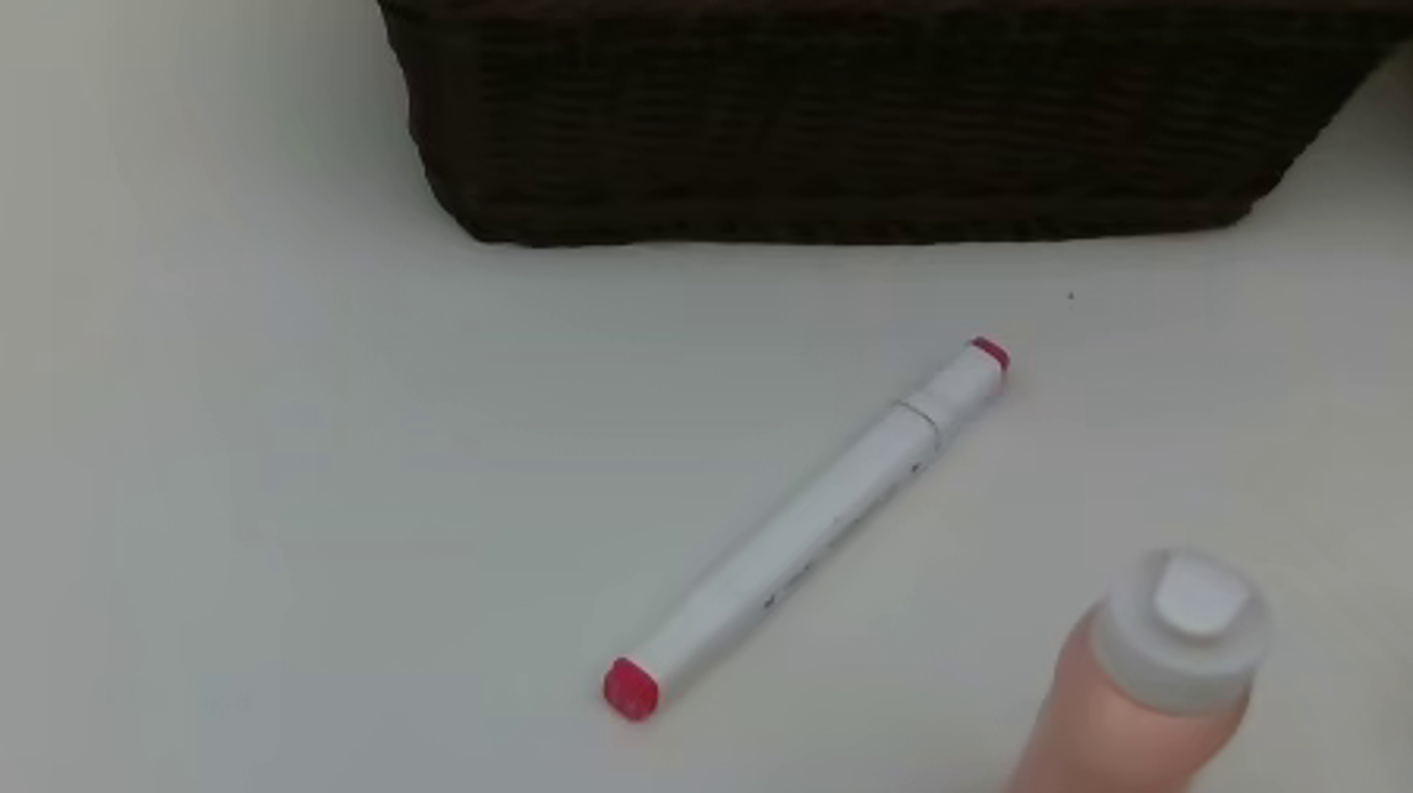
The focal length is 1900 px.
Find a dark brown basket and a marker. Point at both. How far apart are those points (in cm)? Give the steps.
Dark brown basket: at (653, 55), depth ≈ 43.9 cm
Marker: at (744, 590), depth ≈ 44.9 cm
Offset in the image plane ≈ 12.4 cm
Depth offset = 44.9 − 43.9 = 1.0 cm
Straight-line distance = √(offset in the image plane² + depth offset²) = √(12.4² + 1.0²) = 12.4 cm
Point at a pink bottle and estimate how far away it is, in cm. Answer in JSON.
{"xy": [1150, 700], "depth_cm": 32.8}
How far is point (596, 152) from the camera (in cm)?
47.3
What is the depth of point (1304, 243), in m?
0.536
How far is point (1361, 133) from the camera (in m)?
0.568
